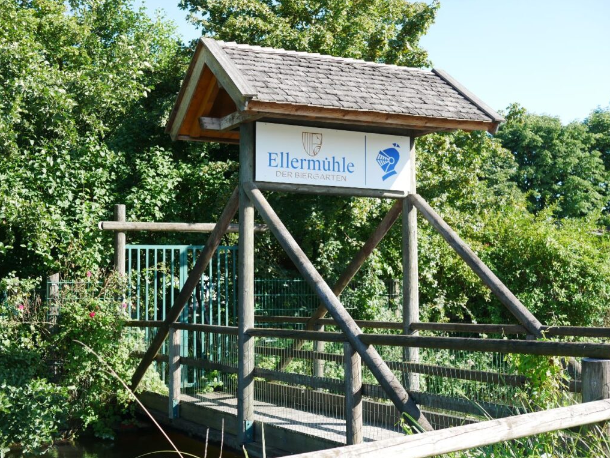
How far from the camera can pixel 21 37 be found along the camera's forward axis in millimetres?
12043

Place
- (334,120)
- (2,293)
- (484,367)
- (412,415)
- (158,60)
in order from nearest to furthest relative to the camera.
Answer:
(412,415) → (484,367) → (334,120) → (2,293) → (158,60)

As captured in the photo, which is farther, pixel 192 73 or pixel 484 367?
pixel 192 73

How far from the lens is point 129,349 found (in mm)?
9252

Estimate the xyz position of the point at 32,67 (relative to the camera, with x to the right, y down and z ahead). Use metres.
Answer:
(-4.36, -2.58, 11.49)

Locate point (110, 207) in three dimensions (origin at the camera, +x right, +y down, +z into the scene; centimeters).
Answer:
(-322, -36, 1189)

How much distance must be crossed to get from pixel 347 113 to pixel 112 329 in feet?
13.2

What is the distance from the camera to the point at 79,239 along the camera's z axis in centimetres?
1084

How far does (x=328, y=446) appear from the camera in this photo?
5754 millimetres

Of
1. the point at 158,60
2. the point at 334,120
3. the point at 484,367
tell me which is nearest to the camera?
the point at 484,367

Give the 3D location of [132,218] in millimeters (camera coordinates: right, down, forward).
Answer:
(-2795, -176, 11666)

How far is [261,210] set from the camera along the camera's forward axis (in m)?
6.84

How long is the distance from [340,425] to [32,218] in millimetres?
6443

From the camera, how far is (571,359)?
612cm

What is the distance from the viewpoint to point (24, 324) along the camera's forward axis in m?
8.75

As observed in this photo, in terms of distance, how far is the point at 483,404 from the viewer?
4714mm

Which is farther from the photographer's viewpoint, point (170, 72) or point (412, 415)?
point (170, 72)

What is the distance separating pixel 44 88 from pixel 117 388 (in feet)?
17.4

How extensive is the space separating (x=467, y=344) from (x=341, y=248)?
23.2 feet

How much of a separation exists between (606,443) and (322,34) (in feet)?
34.4

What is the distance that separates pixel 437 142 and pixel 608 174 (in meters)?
20.5

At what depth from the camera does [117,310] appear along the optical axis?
8.92m
